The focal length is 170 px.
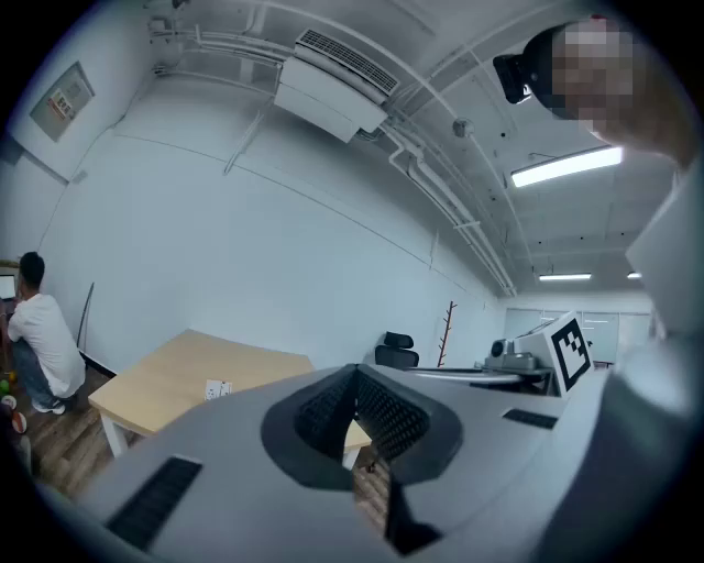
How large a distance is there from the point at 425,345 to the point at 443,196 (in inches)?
73.27

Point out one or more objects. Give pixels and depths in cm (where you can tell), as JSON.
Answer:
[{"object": "table", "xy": [176, 375]}, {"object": "holder", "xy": [219, 387], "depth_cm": 47.1}]

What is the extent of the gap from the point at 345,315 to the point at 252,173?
57.09 inches

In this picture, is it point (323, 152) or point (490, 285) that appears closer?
point (323, 152)

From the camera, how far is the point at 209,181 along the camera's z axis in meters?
0.92

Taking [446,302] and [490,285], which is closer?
[446,302]

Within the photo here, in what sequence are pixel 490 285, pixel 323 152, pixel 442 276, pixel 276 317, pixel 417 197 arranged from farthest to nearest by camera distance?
pixel 490 285, pixel 442 276, pixel 417 197, pixel 323 152, pixel 276 317

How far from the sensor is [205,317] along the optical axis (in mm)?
939

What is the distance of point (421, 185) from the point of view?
4.873 ft

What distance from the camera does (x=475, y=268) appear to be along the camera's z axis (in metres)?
2.87

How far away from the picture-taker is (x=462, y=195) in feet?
5.89

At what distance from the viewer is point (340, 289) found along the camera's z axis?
4.757 feet

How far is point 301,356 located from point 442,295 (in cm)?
201.5

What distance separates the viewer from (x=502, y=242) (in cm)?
244.2

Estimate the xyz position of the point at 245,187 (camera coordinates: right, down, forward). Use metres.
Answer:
(-0.831, -0.733, 1.067)

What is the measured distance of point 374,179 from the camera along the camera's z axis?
1.66m

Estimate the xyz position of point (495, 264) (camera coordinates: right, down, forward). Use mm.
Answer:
(2605, -303, 2463)

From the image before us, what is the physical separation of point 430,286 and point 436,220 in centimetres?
98.7
